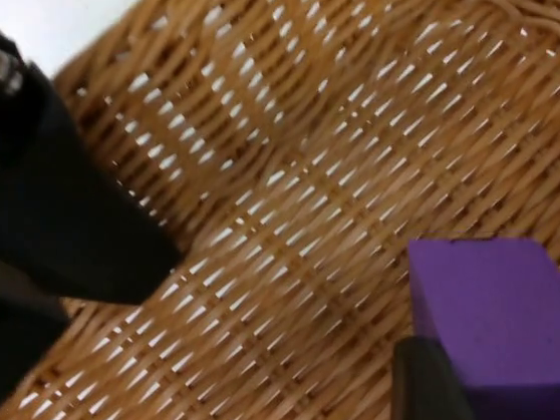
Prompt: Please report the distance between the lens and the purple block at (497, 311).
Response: 12.2 centimeters

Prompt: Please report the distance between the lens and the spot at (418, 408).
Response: 8.6 centimeters

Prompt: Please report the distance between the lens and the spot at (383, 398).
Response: 19.8 centimeters

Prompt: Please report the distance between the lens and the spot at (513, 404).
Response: 10.7 centimeters

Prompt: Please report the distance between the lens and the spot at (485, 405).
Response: 10.7 centimeters

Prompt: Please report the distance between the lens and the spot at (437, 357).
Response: 10.4 centimeters

